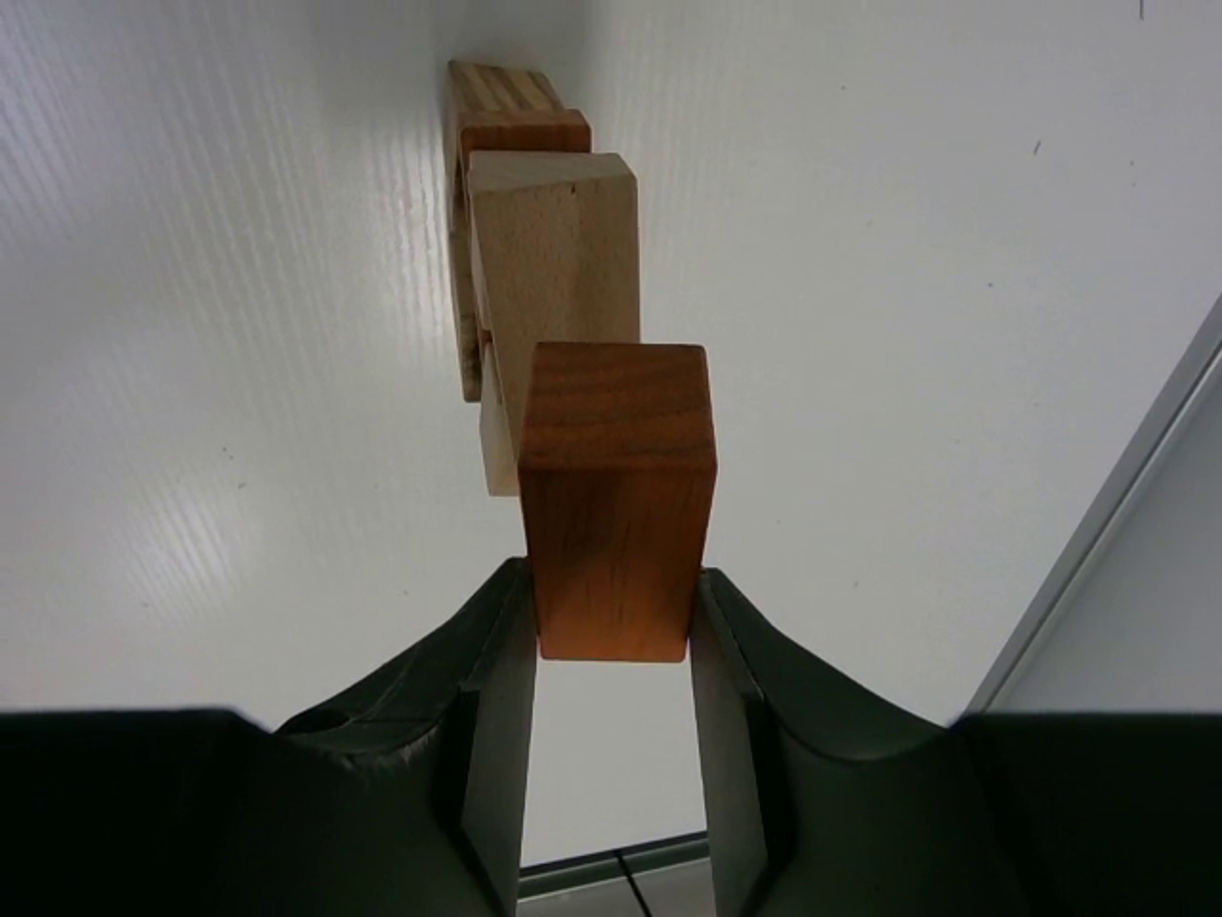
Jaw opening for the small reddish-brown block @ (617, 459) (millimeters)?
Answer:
about 29 mm
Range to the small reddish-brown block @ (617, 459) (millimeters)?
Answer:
about 110 mm
